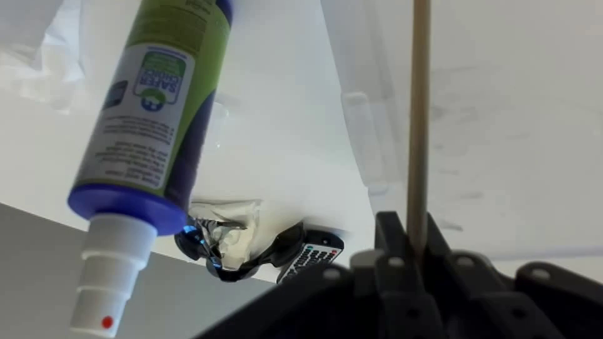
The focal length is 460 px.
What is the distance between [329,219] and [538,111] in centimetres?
33.8

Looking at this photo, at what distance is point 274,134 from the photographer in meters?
0.394

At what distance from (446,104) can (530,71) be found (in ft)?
0.135

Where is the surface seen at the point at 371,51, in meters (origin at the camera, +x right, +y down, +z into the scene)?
(0.036, -0.060, 0.238)

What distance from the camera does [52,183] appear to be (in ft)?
1.718

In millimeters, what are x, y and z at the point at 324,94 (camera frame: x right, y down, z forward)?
(17, -55, 340)

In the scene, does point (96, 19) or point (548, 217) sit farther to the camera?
point (96, 19)

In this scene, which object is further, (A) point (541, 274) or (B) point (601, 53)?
(B) point (601, 53)

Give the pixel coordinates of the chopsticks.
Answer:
(420, 90)

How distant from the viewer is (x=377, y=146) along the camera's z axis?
0.255 metres

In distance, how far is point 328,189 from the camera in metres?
0.472

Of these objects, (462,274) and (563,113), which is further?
(563,113)

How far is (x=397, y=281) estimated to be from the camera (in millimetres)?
116

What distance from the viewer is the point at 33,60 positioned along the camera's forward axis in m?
0.265

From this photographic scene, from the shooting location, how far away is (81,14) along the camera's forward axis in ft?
0.974

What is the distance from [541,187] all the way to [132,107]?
20.6 cm

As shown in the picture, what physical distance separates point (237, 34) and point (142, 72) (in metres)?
0.093

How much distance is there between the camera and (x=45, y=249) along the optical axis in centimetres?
164.6
